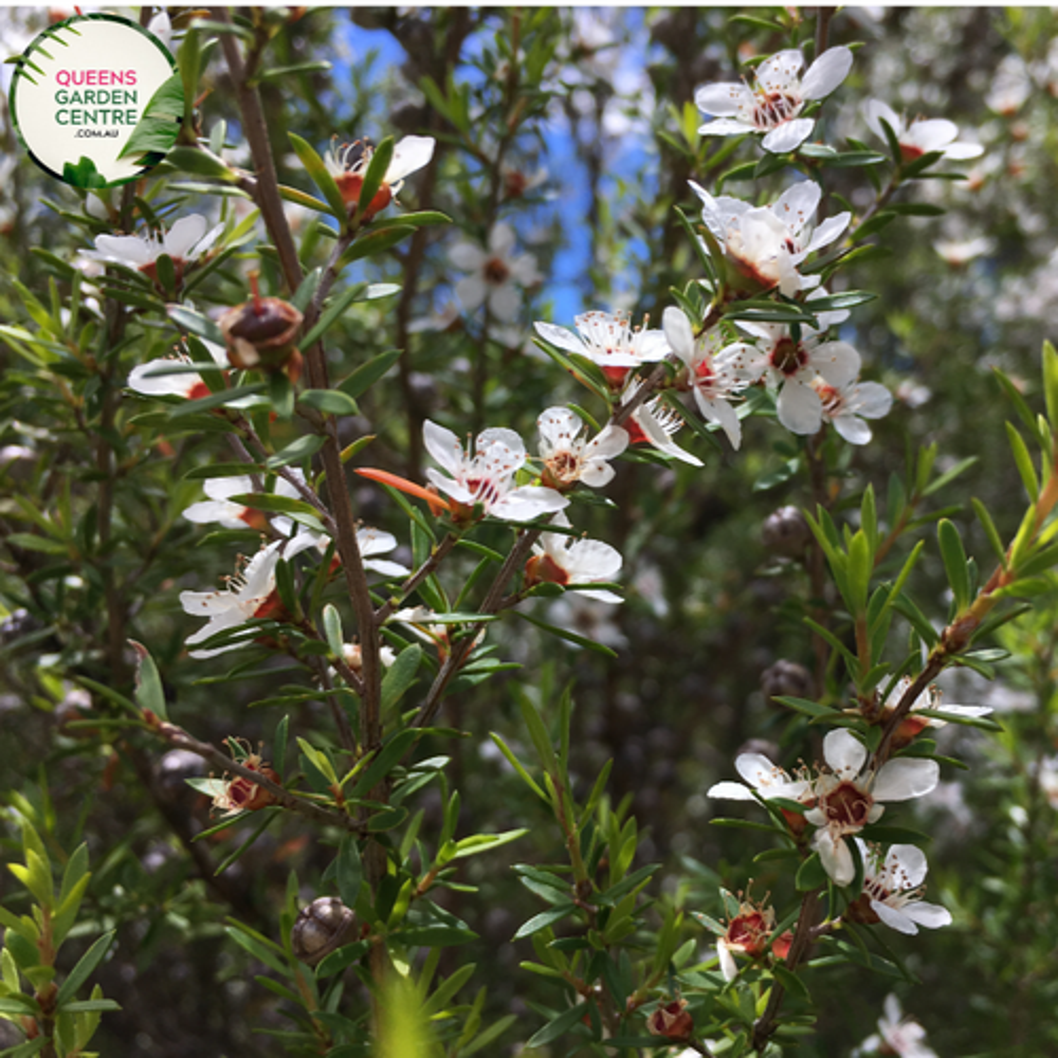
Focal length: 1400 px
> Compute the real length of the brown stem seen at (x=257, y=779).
2.4 centimetres.
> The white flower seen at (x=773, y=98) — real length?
2.0 centimetres.
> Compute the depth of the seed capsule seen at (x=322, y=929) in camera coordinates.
14.7 centimetres.
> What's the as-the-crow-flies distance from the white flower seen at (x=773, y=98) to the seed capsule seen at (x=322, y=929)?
10.9 centimetres.
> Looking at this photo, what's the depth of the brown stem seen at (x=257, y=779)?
13.4 centimetres.
